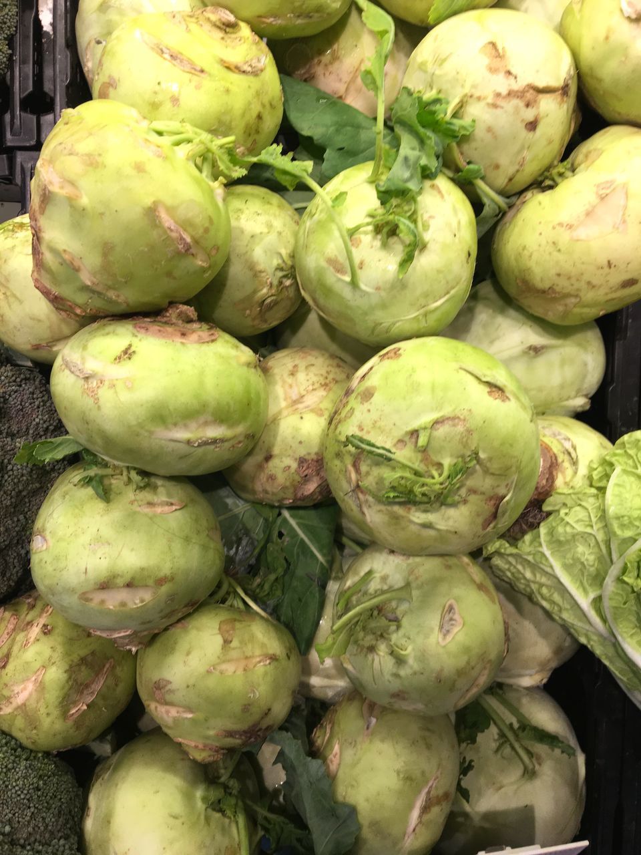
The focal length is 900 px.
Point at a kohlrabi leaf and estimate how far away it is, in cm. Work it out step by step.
Pixel: (276, 554)
Endpoints: (218, 475), (319, 620)
Size in pixels = sqrt((319 - 218)**2 + (620 - 475)**2) = 177 px
Real size ~ 9.2 cm
Distance = focal length * real size / size in pixels = 900 * 9.2 / 177 = 46.8 cm
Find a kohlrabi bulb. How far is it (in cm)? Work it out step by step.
Pixel: (502, 91)
Endpoints: (457, 15), (548, 167)
Size in pixels = sqrt((548 - 457)**2 + (167 - 15)**2) = 177 px
Real size ~ 8.2 cm
Distance = focal length * real size / size in pixels = 900 * 8.2 / 177 = 41.7 cm
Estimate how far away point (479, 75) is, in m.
0.411
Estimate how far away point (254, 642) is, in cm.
43.2
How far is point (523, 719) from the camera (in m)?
0.494
